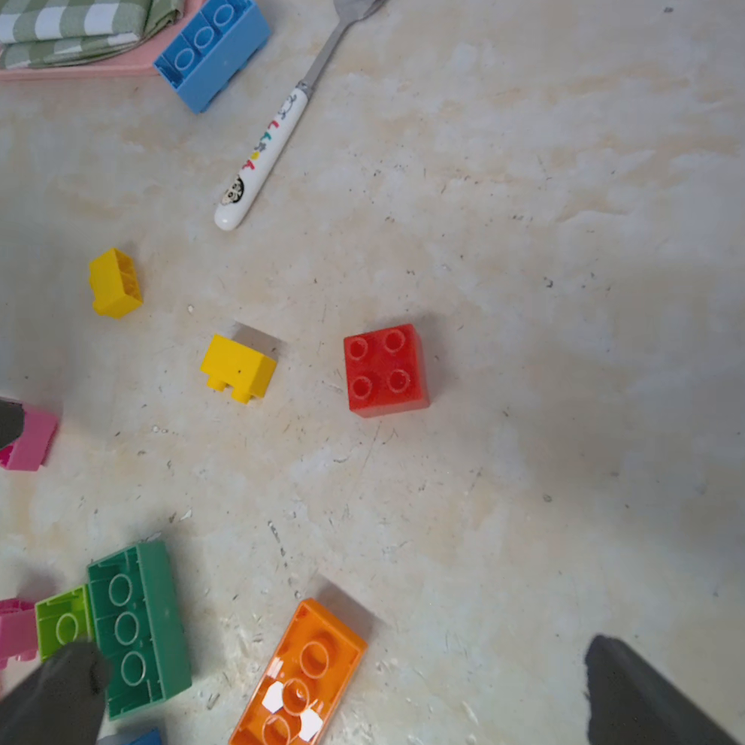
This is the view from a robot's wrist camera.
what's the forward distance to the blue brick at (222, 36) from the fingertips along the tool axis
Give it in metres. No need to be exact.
approx. 0.26 m
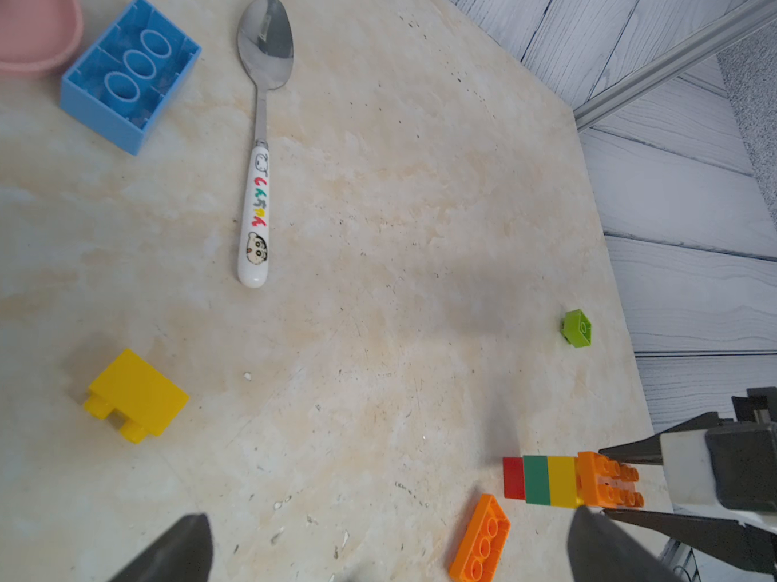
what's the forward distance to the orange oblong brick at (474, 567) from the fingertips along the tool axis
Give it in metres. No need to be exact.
approx. 0.10 m
